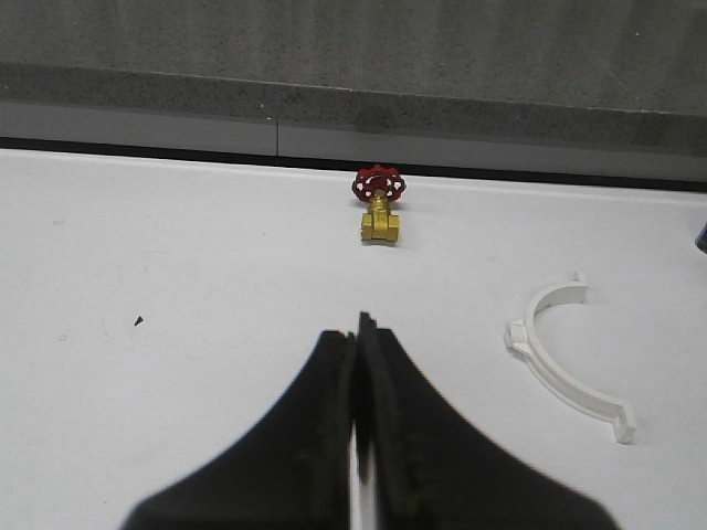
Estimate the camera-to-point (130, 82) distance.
Roughly 52.3 centimetres.
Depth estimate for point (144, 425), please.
Roughly 34.5 centimetres.
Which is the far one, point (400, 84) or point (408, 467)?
Point (400, 84).
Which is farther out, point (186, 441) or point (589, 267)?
Point (589, 267).
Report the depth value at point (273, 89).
Roughly 52.8 centimetres.
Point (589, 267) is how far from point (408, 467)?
Roughly 47.6 centimetres.
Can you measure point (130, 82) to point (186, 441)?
Roughly 35.0 centimetres.
